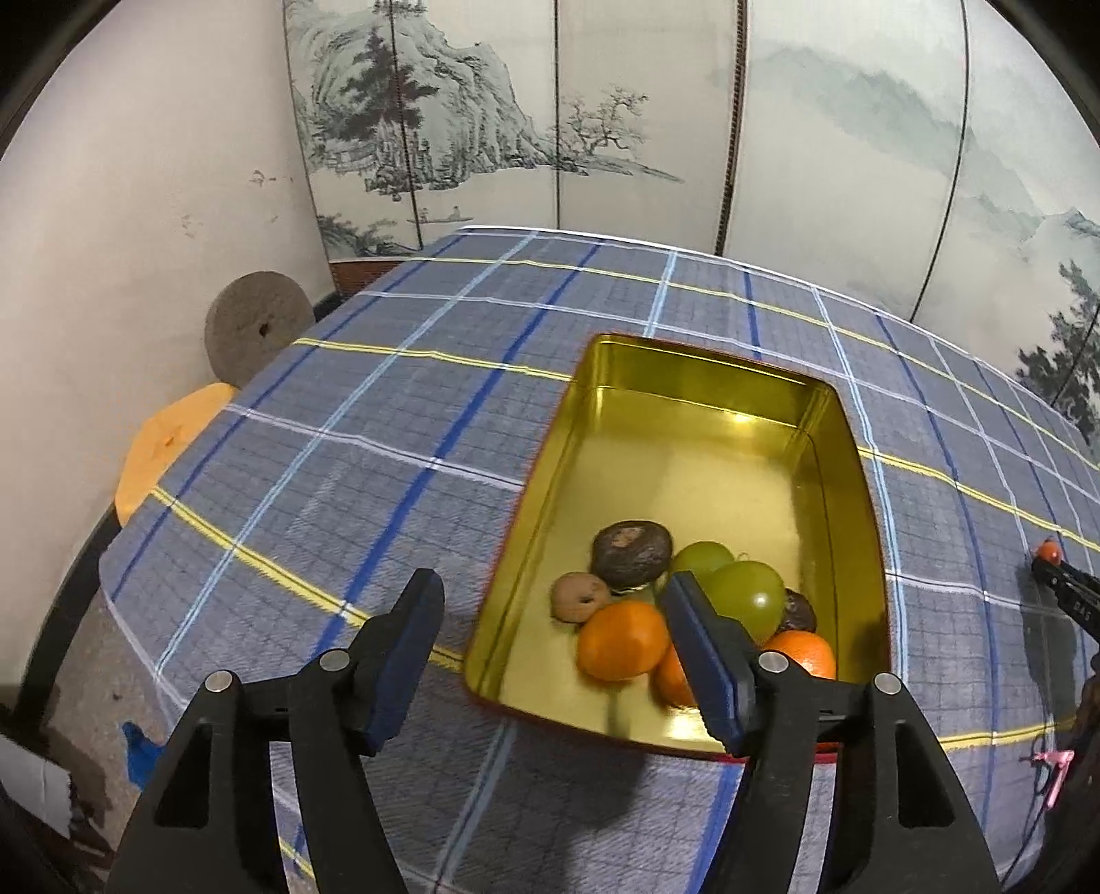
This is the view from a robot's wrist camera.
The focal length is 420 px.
The depth of the grey disc near (261,311) is 117.6 centimeters.
A gripper closing on the dark fruit near (632,553) needs an opening of about 3.7 centimeters.
The dark fruit near (632,553) appears at a camera distance of 18.8 centimeters.
The distance separating the green fruit near (746,591) and the dark fruit near (632,553) is roughly 6.0 centimeters.
